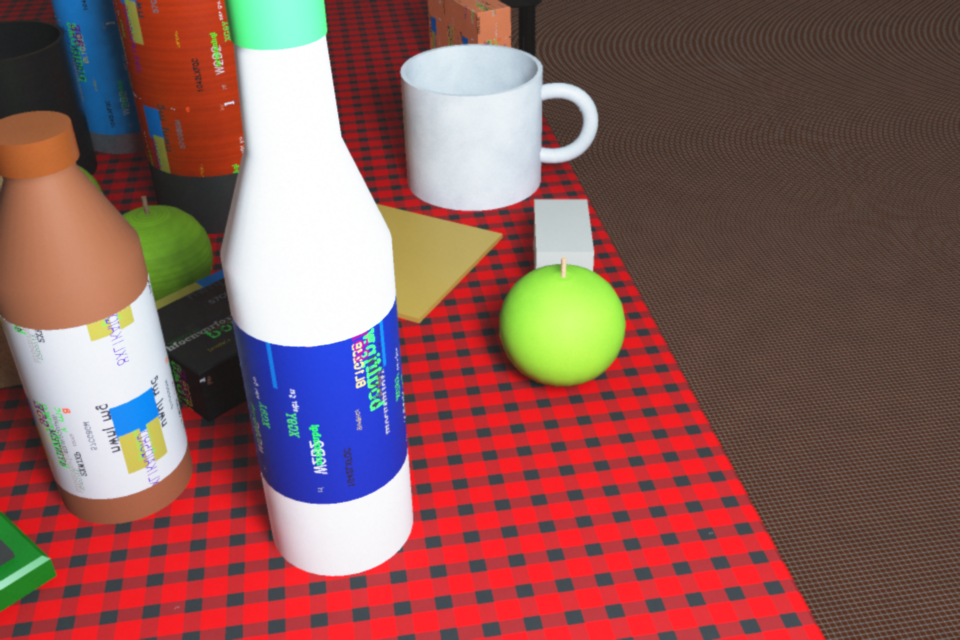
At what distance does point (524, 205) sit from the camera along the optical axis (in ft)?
2.226

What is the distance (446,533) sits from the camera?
44.0cm

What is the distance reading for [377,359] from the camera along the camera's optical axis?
37.5cm

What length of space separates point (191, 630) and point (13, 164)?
0.609ft

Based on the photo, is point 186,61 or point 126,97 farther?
point 126,97

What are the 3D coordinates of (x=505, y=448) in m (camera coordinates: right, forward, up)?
(0.012, 0.484, -0.060)

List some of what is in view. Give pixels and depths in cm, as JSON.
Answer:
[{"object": "mug", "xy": [481, 129], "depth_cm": 64.2}]

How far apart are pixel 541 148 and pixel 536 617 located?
370 mm

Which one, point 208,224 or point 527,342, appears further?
point 208,224

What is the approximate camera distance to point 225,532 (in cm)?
44.3

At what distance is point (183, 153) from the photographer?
625 mm

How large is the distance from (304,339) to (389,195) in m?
0.350

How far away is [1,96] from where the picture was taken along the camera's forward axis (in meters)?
0.657

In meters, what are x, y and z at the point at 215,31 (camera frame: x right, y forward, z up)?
(-0.149, 0.587, 0.163)

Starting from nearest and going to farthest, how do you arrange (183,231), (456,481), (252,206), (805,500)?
(252,206), (456,481), (183,231), (805,500)

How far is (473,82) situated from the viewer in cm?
71.7

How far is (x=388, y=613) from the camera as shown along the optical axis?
406mm

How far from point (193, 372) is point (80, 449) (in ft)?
0.249
